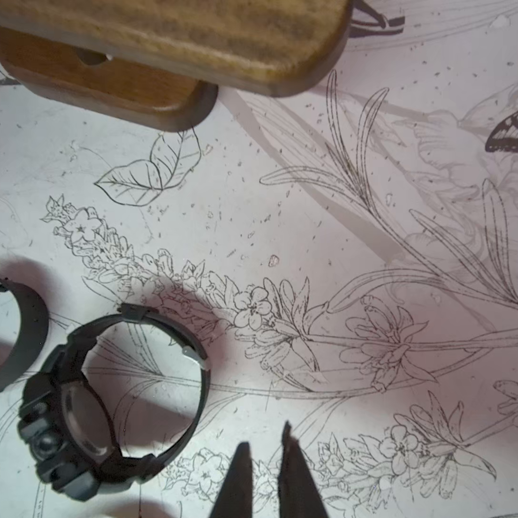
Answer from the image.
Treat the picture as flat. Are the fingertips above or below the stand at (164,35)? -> below
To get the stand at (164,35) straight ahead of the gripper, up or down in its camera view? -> up
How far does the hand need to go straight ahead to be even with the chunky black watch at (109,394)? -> around 7.0 centimeters
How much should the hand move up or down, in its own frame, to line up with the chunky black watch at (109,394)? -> 4.6 centimeters down
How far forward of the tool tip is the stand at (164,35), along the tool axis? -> around 6.5 centimeters
